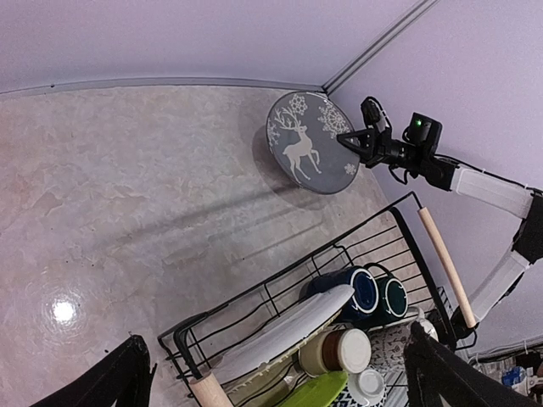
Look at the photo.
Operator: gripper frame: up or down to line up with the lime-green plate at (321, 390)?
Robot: down
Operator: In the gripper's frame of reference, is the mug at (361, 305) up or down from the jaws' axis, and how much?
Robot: 225 millimetres down
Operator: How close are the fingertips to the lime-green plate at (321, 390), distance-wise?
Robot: around 315 millimetres
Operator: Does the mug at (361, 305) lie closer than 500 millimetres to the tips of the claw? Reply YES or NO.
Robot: YES
